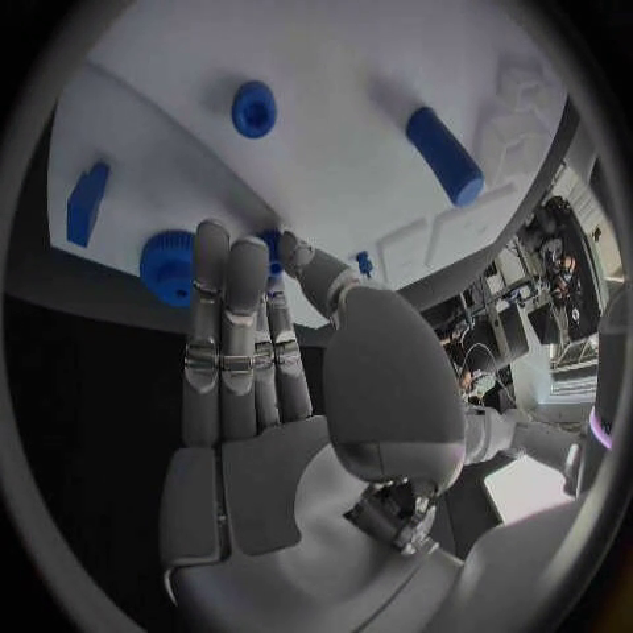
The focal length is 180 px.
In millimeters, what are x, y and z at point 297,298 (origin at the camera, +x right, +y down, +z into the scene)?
(-17, -18, 217)

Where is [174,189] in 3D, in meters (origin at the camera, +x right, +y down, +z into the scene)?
(-0.070, -0.052, 0.066)

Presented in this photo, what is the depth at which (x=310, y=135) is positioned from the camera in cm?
6.1

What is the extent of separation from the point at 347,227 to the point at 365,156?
5.5 cm

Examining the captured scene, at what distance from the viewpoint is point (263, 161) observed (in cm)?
6.6

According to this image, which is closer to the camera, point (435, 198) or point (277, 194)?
point (277, 194)

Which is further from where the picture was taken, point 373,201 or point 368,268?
point 368,268

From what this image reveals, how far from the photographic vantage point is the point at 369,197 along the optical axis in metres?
0.104

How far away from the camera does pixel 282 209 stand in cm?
9.7

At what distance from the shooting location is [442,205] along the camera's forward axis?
4.76 inches

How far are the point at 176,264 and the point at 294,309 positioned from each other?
16.7cm

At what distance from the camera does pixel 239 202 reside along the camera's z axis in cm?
8.9

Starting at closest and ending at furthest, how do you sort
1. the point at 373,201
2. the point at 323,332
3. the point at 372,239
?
1. the point at 373,201
2. the point at 372,239
3. the point at 323,332

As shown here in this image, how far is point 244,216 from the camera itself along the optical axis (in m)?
0.099

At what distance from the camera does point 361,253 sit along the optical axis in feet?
0.540

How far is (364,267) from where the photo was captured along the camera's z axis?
0.164m

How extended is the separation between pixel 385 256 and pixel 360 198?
79 mm

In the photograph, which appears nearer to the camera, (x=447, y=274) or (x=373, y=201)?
(x=373, y=201)

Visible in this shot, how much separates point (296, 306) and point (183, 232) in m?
0.163

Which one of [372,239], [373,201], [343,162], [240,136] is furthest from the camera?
[372,239]

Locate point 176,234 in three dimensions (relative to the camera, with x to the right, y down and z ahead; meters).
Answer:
(-0.083, -0.041, 0.087)

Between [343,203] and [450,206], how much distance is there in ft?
0.370

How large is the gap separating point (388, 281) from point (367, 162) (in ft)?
0.570
